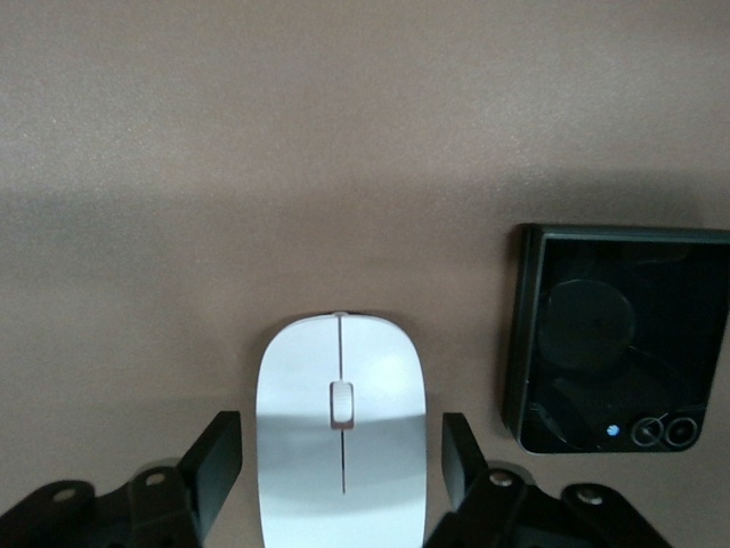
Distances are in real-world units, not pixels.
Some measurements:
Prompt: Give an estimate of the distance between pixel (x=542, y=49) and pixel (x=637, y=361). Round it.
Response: 0.11 m

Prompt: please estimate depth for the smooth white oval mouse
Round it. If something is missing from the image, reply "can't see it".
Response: 0.14 m

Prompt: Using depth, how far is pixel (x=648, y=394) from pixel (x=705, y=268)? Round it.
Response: 0.05 m

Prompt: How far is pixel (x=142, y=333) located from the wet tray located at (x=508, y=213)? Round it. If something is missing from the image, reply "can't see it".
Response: can't see it

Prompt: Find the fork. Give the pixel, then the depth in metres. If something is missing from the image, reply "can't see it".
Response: can't see it

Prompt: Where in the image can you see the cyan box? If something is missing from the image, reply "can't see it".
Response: can't see it

